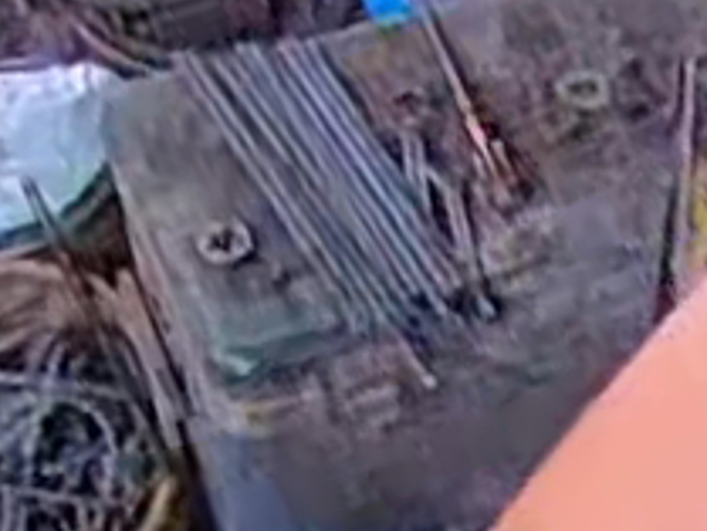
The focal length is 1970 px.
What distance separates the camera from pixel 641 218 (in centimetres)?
132.5

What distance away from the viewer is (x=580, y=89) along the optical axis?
1.428 metres

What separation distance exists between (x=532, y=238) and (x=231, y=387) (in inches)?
8.86

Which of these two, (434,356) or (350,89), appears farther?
(350,89)

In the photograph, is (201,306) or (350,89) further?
(350,89)

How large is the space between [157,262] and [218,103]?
12.3 centimetres

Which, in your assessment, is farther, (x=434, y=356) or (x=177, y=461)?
(x=177, y=461)

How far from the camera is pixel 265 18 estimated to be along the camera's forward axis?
2.223 metres

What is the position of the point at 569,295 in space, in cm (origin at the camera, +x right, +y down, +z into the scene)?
(14.3, 2.0, 129.5)

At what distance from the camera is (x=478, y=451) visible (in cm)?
137.1

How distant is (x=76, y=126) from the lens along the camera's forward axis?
173.6cm

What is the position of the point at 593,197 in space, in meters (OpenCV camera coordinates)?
(0.164, -0.046, 1.344)

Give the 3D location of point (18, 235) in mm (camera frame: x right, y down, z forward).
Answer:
(-288, -26, 1729)

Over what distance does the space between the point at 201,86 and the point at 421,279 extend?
25.5 cm

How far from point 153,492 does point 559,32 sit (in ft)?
1.490

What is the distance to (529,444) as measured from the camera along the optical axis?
1377 millimetres

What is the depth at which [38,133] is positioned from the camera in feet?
5.756

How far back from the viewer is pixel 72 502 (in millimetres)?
1454

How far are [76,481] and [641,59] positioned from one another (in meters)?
0.518

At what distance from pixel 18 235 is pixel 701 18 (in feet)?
2.054

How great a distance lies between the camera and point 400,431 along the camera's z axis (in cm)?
133.8
